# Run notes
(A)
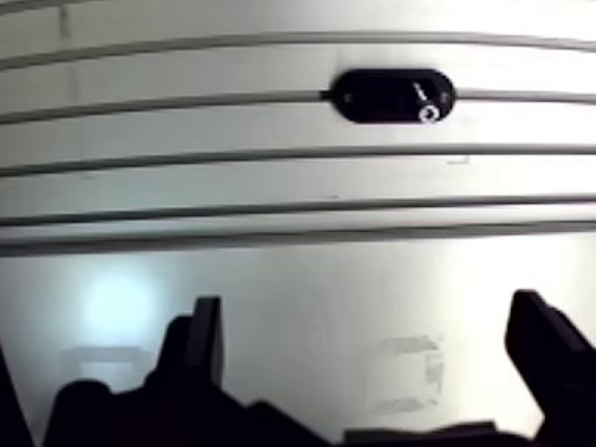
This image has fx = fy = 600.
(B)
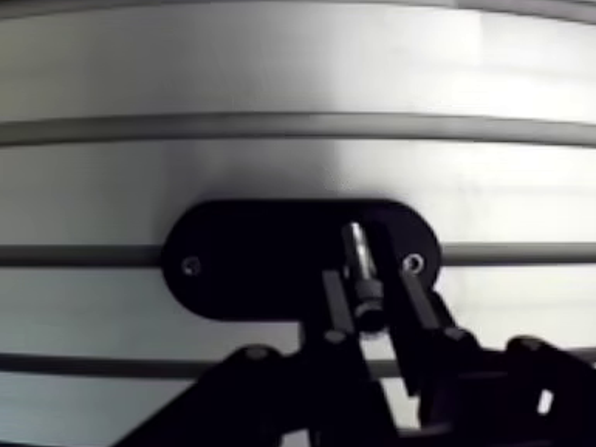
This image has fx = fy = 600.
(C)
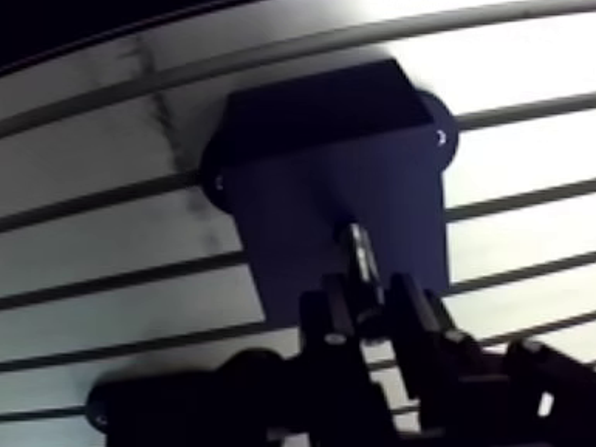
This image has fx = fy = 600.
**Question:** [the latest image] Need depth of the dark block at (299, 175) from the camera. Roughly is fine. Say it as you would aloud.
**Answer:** Twenty centimetres

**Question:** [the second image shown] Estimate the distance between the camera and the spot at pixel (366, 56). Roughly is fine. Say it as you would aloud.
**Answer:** Twenty-one centimetres

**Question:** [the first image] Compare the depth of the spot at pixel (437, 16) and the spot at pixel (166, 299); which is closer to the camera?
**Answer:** The spot at pixel (437, 16)

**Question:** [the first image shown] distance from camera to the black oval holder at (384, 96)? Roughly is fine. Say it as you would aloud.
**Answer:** Forty-eight centimetres

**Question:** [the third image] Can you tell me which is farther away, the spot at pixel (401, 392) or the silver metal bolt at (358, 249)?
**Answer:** The spot at pixel (401, 392)

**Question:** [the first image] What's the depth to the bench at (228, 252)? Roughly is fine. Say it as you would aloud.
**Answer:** Fifty-three centimetres

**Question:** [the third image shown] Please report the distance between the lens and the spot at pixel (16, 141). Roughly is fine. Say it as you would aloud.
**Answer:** Twenty-six centimetres

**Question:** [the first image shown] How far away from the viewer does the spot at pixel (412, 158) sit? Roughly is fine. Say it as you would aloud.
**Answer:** Fifty-two centimetres

